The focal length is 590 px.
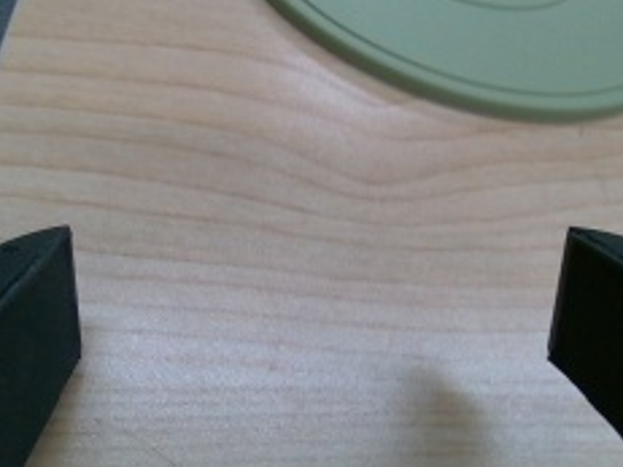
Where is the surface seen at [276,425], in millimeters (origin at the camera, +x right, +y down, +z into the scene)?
(-6, 34, 103)

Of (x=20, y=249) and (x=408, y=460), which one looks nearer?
(x=20, y=249)

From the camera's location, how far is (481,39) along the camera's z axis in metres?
0.165

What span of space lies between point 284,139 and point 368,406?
0.063 meters

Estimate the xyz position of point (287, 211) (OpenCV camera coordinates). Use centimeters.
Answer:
(-0.5, -0.5, 12.7)

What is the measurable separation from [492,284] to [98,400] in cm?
8.3

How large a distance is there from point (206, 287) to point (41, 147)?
48 millimetres

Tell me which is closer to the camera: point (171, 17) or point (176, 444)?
point (176, 444)

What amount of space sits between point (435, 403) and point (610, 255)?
43 millimetres

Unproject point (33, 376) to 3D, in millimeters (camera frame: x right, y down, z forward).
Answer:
(-37, 19, 74)

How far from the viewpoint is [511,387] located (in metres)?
0.117

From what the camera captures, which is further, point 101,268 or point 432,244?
point 432,244

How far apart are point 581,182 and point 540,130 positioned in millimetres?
17

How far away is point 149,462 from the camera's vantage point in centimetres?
9.5

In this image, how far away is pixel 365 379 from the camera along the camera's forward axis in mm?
111

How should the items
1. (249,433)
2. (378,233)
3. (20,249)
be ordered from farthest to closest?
1. (378,233)
2. (249,433)
3. (20,249)

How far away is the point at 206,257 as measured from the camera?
0.382ft

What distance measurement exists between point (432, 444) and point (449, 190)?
0.192 feet

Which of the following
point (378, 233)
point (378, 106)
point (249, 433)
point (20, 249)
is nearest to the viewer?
point (20, 249)

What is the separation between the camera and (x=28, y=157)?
119mm

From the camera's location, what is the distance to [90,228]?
0.114m

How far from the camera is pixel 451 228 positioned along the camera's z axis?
13.4 cm

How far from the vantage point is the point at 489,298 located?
127 millimetres
